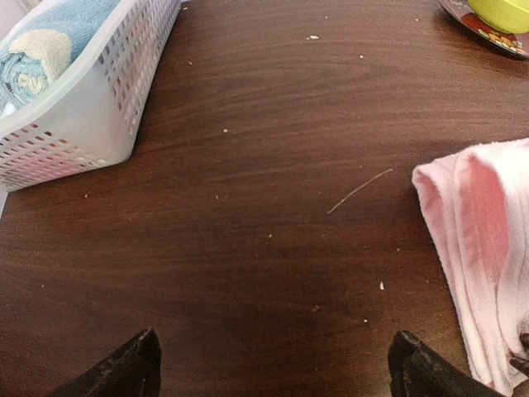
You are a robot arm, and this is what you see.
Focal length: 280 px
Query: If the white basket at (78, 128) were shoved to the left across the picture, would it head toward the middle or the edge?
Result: The edge.
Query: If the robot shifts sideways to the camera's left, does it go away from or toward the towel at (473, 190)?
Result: Away from.
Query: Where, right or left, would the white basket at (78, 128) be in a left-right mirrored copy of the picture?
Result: Right.
